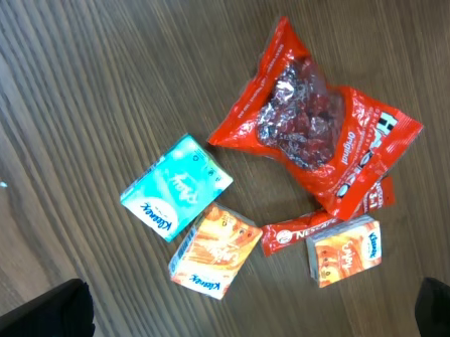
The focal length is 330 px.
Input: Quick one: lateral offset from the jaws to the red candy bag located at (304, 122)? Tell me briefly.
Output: Maybe 4.1 centimeters to the right.
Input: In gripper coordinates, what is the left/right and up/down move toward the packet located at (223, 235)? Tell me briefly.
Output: You'd move 2.5 centimeters to the left and 9.0 centimeters down.
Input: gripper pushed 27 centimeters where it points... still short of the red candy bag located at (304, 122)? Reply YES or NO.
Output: NO
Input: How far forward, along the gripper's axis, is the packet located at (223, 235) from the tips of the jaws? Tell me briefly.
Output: I'd say 15.7 centimeters.
